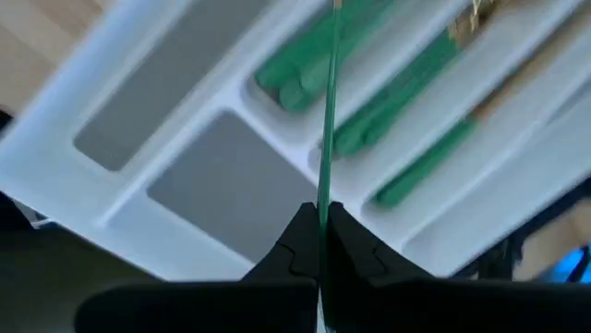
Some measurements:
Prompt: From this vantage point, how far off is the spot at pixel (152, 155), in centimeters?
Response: I'd estimate 17.8 cm.

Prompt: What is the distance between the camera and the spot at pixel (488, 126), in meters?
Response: Roughly 0.233 m.

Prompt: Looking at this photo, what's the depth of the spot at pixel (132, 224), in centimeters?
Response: Looks like 20.7 cm.

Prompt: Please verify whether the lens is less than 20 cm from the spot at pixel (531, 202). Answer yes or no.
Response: No.

